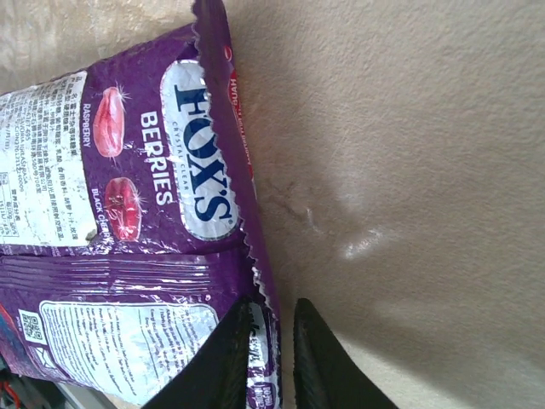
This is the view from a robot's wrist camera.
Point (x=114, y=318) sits 99 millimeters from the camera.
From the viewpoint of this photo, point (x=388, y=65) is 68 millimeters away.
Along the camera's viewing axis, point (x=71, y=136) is 90 millimeters out.
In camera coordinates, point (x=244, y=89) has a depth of 88 millimeters.
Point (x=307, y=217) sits 89 millimeters from the camera.
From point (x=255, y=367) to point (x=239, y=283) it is 27 millimeters.
